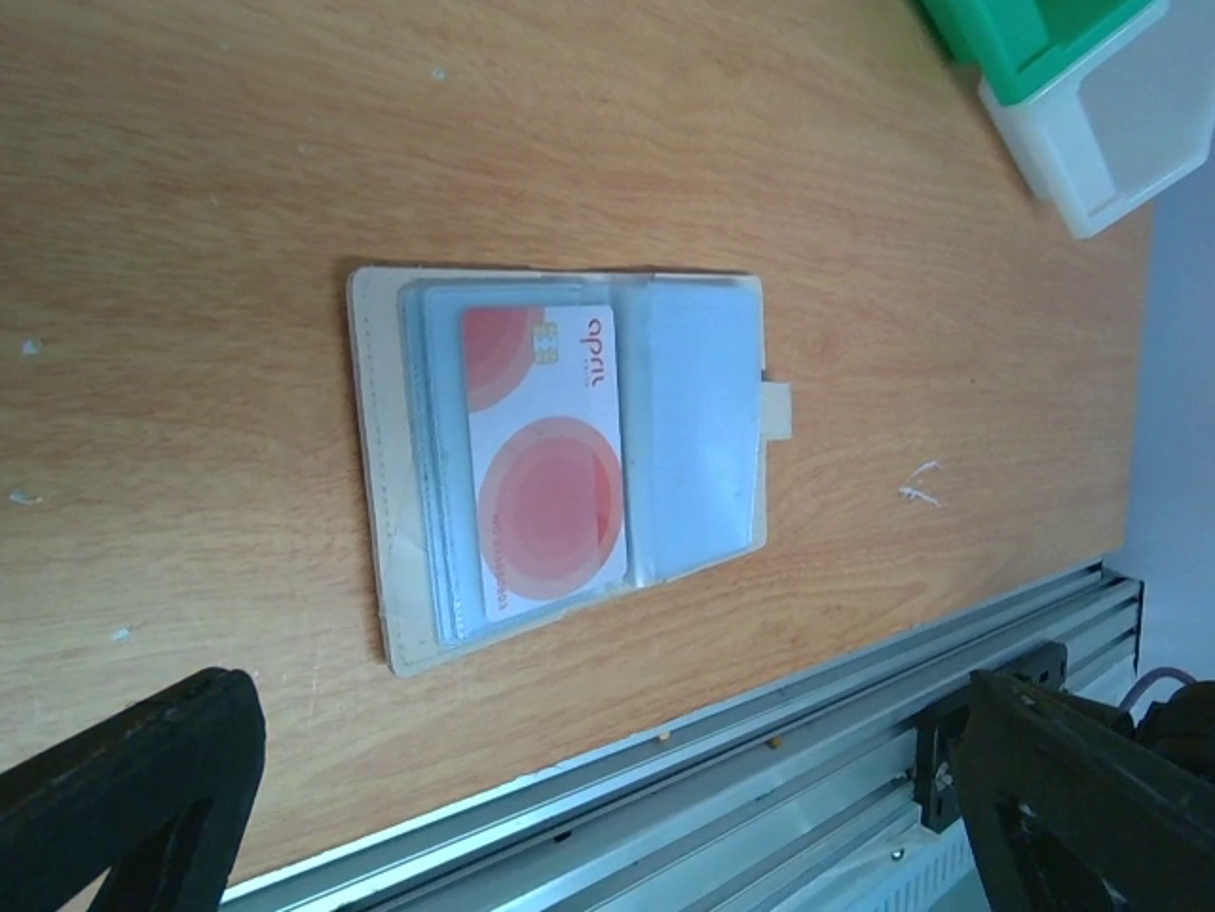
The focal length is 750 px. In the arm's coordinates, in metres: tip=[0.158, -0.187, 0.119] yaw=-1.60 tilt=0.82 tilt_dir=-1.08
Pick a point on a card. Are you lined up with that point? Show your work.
Card: at (542, 384)
Where the gripper would land if it went straight down: (292, 561)
Offset right in the image ≈ 0.066 m
Offset up in the image ≈ 0.043 m
Image right, in the arm's axes = (cos(yaw), sin(yaw)) = (cos(-1.60), sin(-1.60)) = (-0.029, -1.000)
Image up, in the arm's axes = (-sin(yaw), cos(yaw)) = (1.000, -0.029)
Move = offset right · image right + offset up · image up = 0.066 · (-0.029, -1.000) + 0.043 · (1.000, -0.029) = (0.041, -0.067) m
Target = tip + move = (0.158, -0.187) + (0.041, -0.067) = (0.199, -0.254) m
Length of the move = √(0.041² + (-0.067)²) = 0.079 m
Lined up (within 0.02 m)? 0.079 ≥ 0.02, so no
